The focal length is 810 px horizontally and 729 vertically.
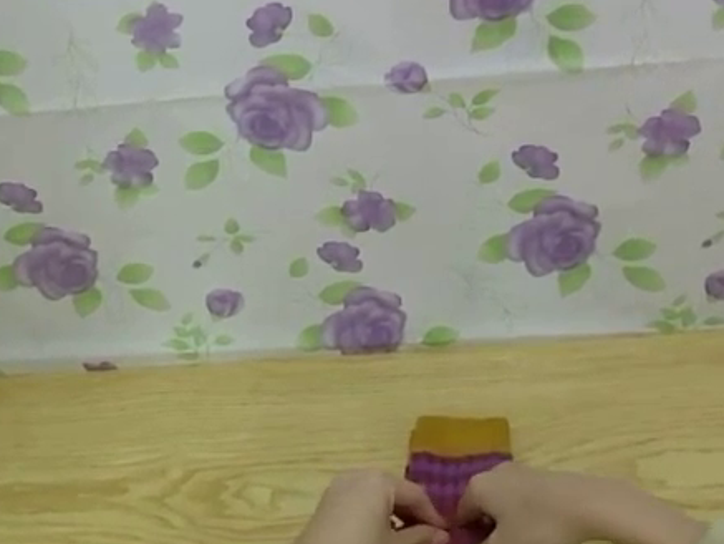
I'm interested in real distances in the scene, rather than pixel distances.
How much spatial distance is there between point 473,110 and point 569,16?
11.1 cm

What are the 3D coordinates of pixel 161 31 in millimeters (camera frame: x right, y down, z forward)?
(-160, -212, 620)

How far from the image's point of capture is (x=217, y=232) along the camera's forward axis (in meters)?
0.739

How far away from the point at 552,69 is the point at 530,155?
87mm

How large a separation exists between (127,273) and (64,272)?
0.059 metres

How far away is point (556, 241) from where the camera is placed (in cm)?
74.4

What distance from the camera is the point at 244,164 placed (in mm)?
696

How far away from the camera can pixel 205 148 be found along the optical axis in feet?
2.245

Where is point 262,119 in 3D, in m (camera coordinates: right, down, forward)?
(-0.084, -0.143, 0.670)

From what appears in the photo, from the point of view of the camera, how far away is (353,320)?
31.06 inches

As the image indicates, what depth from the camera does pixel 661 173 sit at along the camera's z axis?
69.8cm

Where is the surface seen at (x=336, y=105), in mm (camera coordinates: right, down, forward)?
(-21, -154, 665)

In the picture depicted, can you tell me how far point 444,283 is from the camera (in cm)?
76.7

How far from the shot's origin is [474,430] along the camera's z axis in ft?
2.221

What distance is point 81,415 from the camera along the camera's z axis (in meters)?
0.777
